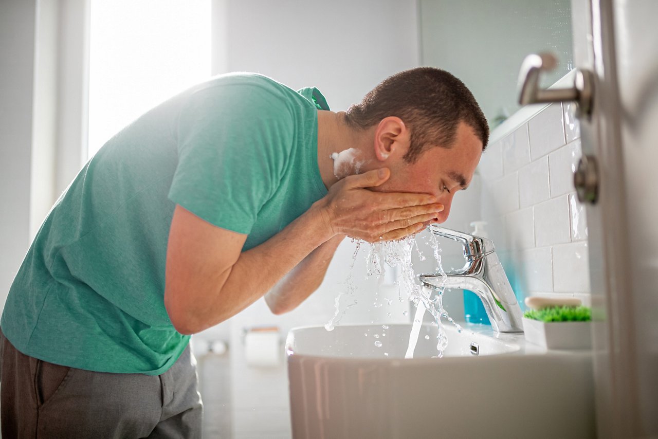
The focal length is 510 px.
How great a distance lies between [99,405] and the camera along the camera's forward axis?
0.77 meters

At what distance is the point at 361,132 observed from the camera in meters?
0.84

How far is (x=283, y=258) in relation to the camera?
2.43 ft

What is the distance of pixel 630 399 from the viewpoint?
0.48m

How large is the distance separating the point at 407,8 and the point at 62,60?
4.40ft

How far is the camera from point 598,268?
1.68 ft

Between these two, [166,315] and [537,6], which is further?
[537,6]

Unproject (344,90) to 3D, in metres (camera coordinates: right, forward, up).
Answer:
(0.06, 1.87, 0.47)

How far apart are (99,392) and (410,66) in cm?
151

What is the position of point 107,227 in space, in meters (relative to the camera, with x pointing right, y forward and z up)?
(-0.32, 0.75, -0.01)

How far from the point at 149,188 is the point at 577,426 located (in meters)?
0.62

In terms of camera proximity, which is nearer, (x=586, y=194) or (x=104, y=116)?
(x=586, y=194)

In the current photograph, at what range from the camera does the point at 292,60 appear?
1.88 meters

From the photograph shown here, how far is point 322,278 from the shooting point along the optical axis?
1070 millimetres

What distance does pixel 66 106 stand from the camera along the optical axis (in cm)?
199

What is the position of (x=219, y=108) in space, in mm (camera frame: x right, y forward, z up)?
(-135, 638, 137)

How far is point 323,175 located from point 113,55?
5.17 ft

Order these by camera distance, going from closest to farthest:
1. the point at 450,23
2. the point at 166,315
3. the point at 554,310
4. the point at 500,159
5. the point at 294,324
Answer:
the point at 554,310 < the point at 166,315 < the point at 500,159 < the point at 450,23 < the point at 294,324

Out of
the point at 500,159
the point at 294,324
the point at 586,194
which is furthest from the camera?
the point at 294,324

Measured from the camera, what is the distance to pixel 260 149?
637 mm

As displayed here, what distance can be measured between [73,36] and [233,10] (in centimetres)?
65

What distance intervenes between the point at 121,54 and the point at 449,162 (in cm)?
169

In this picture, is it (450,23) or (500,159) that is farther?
(450,23)
